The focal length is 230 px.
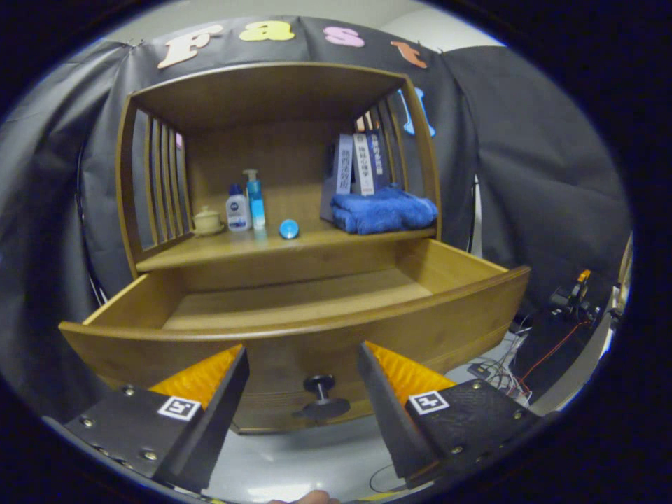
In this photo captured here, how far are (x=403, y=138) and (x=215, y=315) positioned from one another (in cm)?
88.4

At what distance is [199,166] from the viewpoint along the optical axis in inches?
22.06

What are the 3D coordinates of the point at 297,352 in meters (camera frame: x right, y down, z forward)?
(-0.025, 0.079, 0.142)

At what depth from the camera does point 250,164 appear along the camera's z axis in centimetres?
60.8

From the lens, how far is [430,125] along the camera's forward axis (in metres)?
0.772

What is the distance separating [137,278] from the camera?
0.267 metres

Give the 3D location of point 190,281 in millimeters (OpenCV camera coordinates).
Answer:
(-307, 71, 415)

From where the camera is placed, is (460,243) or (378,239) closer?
(378,239)

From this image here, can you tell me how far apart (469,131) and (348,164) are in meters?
0.879

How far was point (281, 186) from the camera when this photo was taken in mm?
652

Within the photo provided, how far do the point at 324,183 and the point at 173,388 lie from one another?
26.22 inches

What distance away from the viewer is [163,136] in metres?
0.382

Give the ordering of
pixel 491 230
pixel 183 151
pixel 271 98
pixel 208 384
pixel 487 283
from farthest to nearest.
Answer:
pixel 491 230
pixel 183 151
pixel 271 98
pixel 487 283
pixel 208 384

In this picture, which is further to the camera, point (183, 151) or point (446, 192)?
point (446, 192)

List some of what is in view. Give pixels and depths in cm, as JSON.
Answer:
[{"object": "pulled-out drawer", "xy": [297, 329], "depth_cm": 13.9}]

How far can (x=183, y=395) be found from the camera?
0.217 feet

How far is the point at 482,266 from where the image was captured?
0.273 m

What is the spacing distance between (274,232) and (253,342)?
14.57 inches
